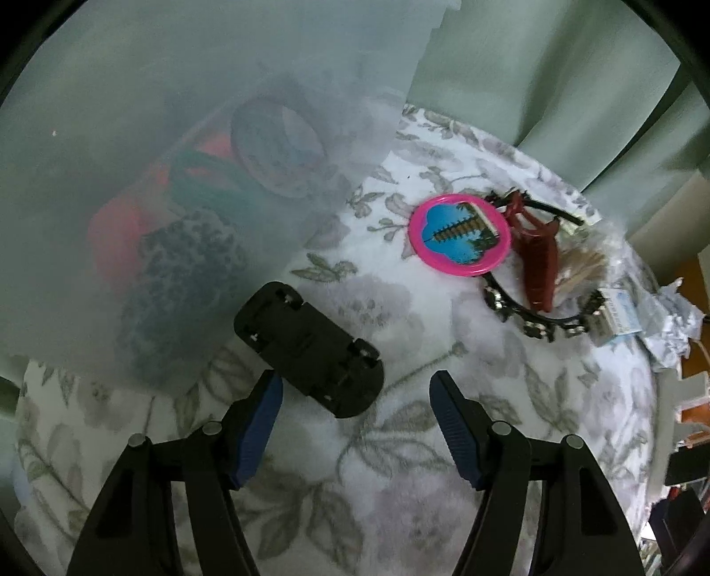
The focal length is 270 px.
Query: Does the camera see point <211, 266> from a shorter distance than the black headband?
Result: yes
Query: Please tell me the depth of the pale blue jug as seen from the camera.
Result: There isn't a pale blue jug in this view.
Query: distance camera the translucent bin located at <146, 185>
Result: about 0.045 m
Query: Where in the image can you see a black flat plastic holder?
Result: <310, 350>
